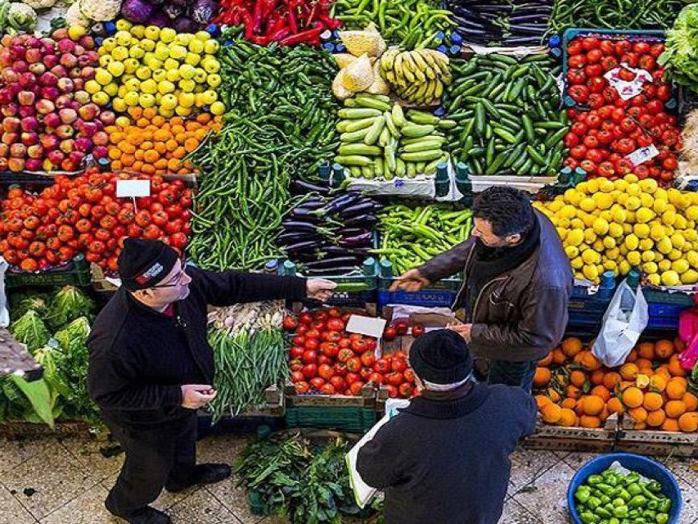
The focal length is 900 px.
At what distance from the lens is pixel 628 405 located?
16.7 feet

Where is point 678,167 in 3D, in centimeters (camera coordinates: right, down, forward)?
(214, -61, 575)

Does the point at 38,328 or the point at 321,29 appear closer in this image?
the point at 38,328

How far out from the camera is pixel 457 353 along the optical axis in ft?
10.3

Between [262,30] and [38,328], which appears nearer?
[38,328]

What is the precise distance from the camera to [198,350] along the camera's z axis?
425 centimetres

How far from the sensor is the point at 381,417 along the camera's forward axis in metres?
5.24

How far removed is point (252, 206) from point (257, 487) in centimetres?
169

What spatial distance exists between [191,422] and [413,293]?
61.6 inches

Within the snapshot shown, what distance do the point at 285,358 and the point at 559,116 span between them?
8.23 feet

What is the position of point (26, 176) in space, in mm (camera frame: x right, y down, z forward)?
(-2135, -567, 6104)

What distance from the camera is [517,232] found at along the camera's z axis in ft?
13.0

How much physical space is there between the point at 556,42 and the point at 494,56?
448 mm

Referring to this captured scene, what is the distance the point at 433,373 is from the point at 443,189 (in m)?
2.67

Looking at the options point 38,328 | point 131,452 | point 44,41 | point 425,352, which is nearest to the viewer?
point 425,352

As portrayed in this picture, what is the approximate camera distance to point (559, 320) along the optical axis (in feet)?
14.1

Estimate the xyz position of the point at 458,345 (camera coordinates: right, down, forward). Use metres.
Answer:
(0.39, 0.30, 3.18)

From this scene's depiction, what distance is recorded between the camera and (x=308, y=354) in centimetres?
516

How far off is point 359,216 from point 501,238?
1664 mm

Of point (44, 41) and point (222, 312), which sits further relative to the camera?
point (44, 41)

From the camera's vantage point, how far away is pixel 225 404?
5037 millimetres

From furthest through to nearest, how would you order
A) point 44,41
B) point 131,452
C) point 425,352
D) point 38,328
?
point 44,41, point 38,328, point 131,452, point 425,352

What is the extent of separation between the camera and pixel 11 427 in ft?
17.9
